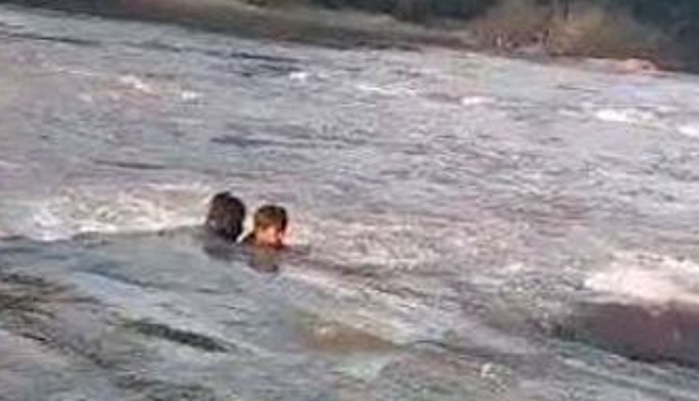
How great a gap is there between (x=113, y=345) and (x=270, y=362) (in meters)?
0.94

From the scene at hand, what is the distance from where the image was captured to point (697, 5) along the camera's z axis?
70397 millimetres

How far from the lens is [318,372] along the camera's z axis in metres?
11.0

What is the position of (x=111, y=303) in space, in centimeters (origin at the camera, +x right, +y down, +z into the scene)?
(-156, 68, 1219)

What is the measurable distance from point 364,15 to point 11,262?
157 feet

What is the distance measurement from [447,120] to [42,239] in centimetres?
1619

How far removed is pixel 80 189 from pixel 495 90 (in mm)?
21935

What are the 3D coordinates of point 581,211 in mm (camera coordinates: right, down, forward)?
(2500, 128, 20328)

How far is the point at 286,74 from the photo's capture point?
34196 millimetres

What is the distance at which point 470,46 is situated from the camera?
57671mm

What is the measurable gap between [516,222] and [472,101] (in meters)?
16.2

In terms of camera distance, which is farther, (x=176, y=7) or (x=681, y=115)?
(x=176, y=7)

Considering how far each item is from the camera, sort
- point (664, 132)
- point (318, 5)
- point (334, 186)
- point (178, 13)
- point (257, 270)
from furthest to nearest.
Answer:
1. point (318, 5)
2. point (178, 13)
3. point (664, 132)
4. point (334, 186)
5. point (257, 270)

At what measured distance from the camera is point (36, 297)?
1199cm

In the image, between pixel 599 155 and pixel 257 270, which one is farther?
pixel 599 155

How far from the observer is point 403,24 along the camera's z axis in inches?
2399

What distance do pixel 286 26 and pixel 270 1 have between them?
605 centimetres

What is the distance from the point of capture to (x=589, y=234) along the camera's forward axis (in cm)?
1862

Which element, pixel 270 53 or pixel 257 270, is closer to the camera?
pixel 257 270

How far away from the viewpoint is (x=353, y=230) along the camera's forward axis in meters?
17.0

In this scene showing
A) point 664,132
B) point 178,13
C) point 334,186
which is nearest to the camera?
point 334,186

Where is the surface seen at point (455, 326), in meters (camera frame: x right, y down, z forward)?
(0.74, 0.88, 13.07)

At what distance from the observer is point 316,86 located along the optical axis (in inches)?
1281
